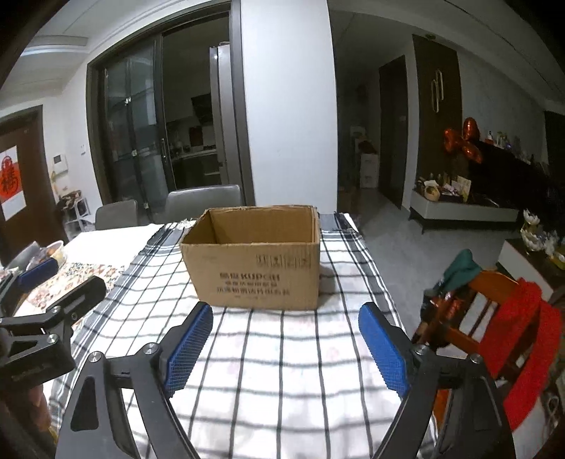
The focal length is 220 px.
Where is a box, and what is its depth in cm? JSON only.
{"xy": [246, 257], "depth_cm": 33.2}
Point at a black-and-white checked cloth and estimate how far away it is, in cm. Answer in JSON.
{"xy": [279, 385], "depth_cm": 26.7}
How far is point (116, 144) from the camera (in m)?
1.384
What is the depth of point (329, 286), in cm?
44.7
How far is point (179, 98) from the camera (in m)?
2.813
